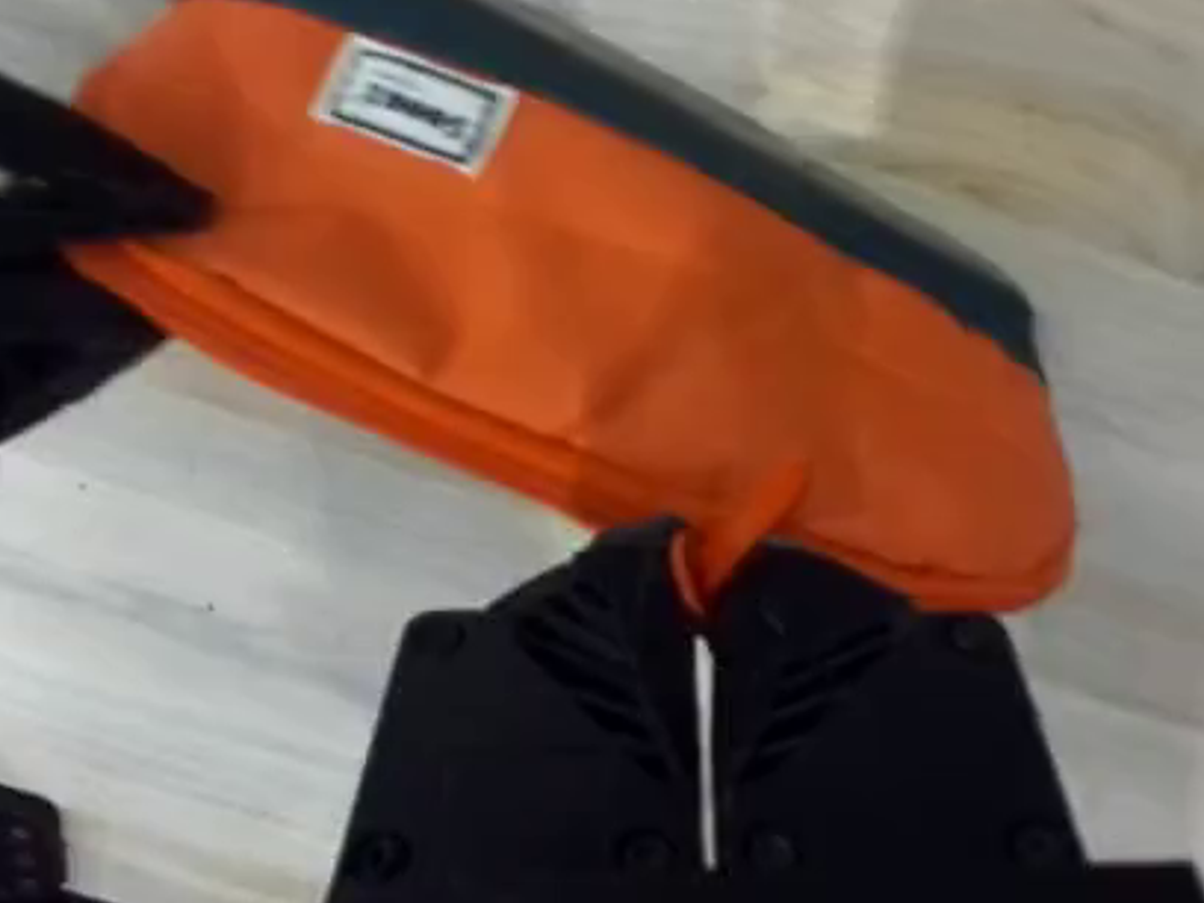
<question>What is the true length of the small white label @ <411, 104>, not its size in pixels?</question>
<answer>3.6 cm</answer>
